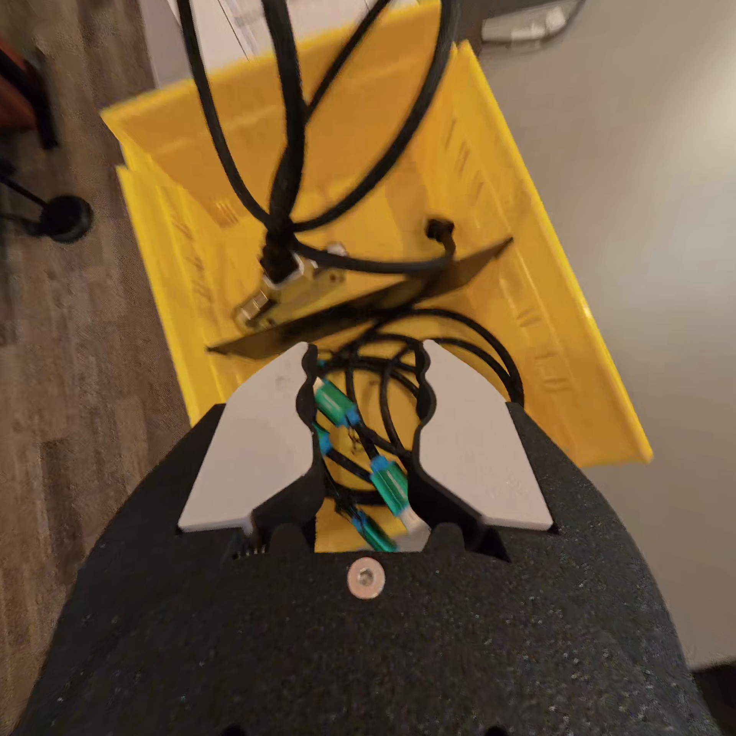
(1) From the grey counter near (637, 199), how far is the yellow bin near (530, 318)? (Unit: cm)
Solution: ~18.8 cm
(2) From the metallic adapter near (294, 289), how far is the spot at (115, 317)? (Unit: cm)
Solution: ~171.2 cm
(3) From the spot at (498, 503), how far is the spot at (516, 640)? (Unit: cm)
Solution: ~2.4 cm
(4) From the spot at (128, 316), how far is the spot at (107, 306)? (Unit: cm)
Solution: ~12.2 cm
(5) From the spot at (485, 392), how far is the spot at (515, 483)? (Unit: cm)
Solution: ~3.3 cm
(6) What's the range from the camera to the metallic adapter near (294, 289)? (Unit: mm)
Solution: ~225 mm
